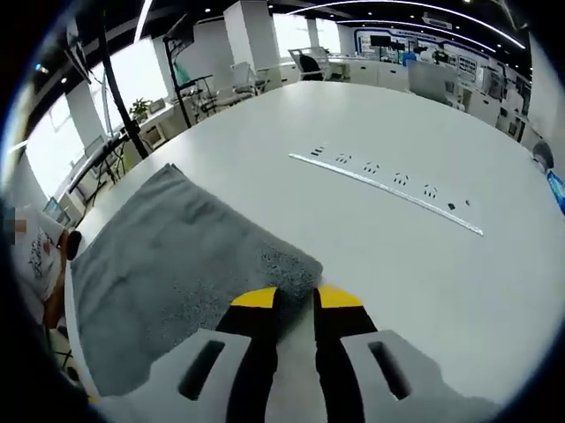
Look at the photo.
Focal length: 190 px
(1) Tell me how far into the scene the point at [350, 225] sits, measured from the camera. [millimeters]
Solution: About 171 mm.
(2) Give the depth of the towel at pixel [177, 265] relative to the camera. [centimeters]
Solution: About 15.5 cm.
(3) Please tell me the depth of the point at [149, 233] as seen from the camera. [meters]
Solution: About 0.195 m.
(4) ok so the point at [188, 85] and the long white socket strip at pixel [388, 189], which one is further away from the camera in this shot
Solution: The point at [188, 85].
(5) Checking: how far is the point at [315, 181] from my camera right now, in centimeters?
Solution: About 22.2 cm.
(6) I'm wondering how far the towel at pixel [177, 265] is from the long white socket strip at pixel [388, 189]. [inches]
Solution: About 9.6 in.
